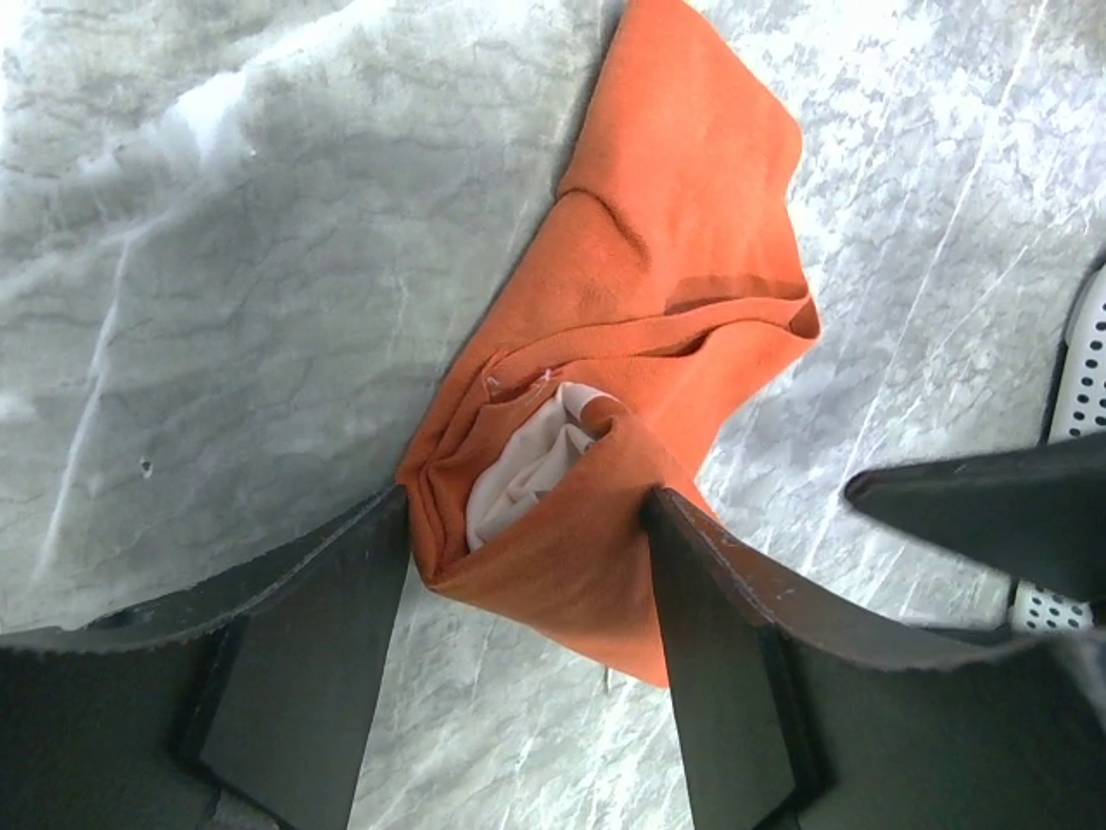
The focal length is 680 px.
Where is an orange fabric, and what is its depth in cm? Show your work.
Position in the image: (659, 293)
Opposite edges: (514, 618), (749, 75)
Span in pixels = sqrt((749 - 514)^2 + (618 - 75)^2) = 592 px
True span: about 14.3 cm
Depth = focal length * true span / span in pixels = 680 * 14.3 / 592 = 16.4 cm
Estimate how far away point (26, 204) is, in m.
0.099
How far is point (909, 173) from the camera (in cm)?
24.6
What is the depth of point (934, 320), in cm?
29.1
